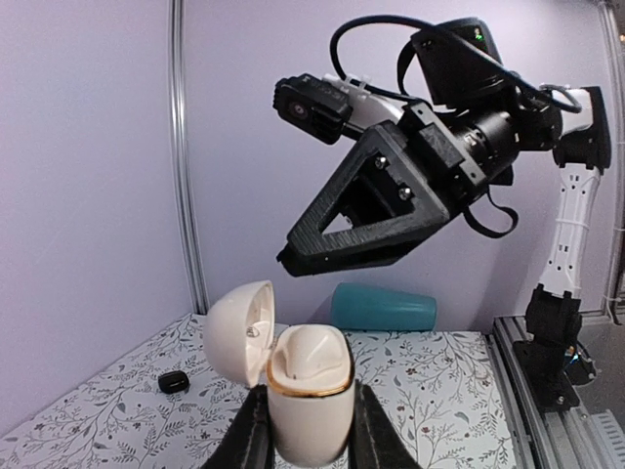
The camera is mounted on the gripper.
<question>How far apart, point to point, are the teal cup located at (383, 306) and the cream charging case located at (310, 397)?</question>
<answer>I get 61.6 centimeters.</answer>
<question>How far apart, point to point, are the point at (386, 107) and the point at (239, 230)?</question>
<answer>I get 63.1 centimeters.</answer>
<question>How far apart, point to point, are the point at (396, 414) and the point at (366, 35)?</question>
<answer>I get 69.1 centimeters.</answer>
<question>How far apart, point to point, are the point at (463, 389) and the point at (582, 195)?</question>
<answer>I get 34.0 centimeters.</answer>
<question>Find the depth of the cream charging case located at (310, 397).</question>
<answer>6.6 centimeters, roughly.</answer>
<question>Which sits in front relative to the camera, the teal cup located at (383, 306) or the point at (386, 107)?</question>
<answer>That would be the point at (386, 107).</answer>
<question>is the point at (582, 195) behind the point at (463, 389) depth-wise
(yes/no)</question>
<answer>No</answer>
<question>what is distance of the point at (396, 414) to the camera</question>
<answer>Depth: 41.1 centimeters.</answer>
